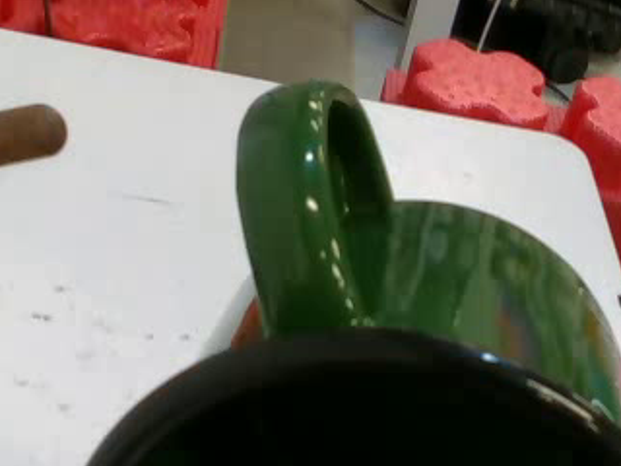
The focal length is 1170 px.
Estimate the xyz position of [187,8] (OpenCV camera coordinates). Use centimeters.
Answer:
(-10.5, -19.3, 104.4)

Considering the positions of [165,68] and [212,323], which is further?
[165,68]

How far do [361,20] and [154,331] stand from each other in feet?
5.45

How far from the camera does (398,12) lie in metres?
2.29

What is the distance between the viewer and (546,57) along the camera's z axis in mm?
2166

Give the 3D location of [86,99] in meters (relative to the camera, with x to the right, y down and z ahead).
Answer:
(-0.146, -0.087, 0.800)

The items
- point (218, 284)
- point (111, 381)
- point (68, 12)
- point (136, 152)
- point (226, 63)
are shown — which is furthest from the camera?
point (226, 63)

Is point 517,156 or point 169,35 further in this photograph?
point 169,35

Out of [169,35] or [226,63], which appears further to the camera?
[226,63]

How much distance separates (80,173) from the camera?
2.400 feet

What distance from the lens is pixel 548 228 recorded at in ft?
2.56

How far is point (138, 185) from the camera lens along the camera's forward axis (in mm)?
733

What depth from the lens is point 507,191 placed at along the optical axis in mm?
808

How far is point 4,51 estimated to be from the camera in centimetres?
82.8

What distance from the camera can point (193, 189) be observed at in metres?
0.74

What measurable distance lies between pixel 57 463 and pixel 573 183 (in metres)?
0.44

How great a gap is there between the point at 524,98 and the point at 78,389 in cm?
55.6

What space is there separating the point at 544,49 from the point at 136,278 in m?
1.63

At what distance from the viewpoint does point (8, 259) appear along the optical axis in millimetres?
655

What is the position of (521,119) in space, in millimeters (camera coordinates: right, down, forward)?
(177, -96, 985)

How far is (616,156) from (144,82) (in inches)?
16.09

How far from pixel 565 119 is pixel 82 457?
0.63 meters

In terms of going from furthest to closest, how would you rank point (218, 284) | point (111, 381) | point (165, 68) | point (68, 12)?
point (68, 12), point (165, 68), point (218, 284), point (111, 381)
